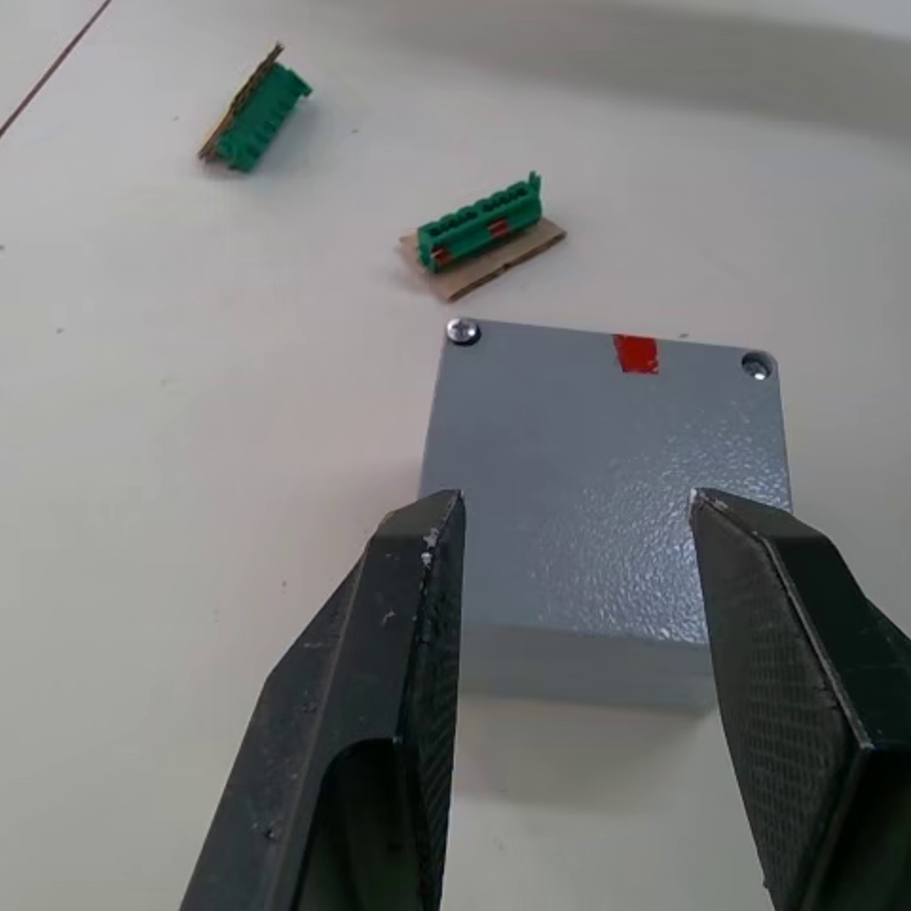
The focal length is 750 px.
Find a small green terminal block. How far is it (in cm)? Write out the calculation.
Pixel: (462, 236)
Edges: (417, 255), (539, 197)
Span in the image = √((539 - 417)² + (255 - 197)²) = 135 px
True span ≈ 4.4 cm
Depth = focal length × true span / span in the image = 750 × 4.4 / 135 = 24.4 cm
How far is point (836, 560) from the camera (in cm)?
7.3
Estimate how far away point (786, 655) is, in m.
0.068
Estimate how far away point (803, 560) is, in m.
0.073
